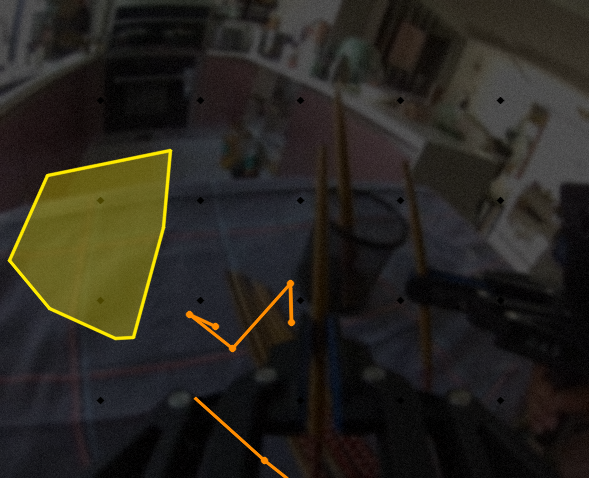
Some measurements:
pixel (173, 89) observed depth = 1.8 m
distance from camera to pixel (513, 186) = 3.9 m
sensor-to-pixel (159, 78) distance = 1.7 m
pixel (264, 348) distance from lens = 0.2 m
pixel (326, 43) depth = 1.5 m
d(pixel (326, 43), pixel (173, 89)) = 1.2 m
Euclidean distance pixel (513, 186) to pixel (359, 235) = 5.4 m
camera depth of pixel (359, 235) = 0.3 m
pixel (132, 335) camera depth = 0.2 m
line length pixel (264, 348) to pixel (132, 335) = 0.1 m
